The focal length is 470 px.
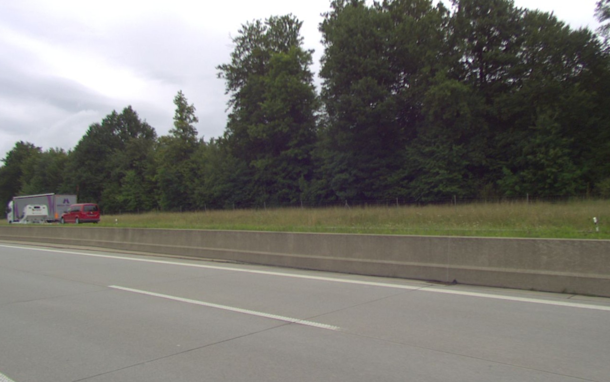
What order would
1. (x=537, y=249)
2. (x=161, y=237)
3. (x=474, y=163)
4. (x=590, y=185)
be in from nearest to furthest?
(x=537, y=249) < (x=161, y=237) < (x=590, y=185) < (x=474, y=163)

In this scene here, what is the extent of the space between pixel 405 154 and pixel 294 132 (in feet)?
55.5

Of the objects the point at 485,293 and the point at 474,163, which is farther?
the point at 474,163

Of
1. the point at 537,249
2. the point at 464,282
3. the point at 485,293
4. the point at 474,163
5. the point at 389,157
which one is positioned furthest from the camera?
the point at 389,157

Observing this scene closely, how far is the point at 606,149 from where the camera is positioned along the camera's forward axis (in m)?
41.3

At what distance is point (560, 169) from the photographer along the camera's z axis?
4176 cm

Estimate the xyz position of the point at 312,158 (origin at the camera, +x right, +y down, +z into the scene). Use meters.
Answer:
(0.98, -4.39, 65.58)

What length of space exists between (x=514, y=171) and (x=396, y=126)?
1325cm

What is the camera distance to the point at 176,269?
13303 millimetres

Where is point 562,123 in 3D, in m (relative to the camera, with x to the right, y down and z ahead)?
(23.43, -5.89, 43.61)

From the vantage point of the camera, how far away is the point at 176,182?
78388mm

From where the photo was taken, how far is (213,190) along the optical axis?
7316cm

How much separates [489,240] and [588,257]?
1.79m

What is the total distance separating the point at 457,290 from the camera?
29.0 feet

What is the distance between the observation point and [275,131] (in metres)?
66.4

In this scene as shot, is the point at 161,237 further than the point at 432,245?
Yes

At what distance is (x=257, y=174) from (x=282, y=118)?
946 centimetres

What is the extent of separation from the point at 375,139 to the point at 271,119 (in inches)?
963

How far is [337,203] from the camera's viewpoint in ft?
203

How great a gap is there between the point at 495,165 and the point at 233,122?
45475mm

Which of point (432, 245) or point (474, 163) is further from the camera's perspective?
point (474, 163)

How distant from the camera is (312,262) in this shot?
42.2 feet

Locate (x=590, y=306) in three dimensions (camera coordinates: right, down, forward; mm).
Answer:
(4394, 1722, 7287)
